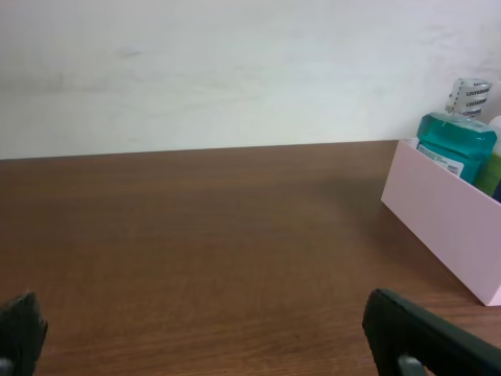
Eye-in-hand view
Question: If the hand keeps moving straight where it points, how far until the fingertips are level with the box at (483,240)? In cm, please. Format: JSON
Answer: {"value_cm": 18.9}

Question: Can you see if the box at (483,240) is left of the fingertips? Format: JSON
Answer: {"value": false}

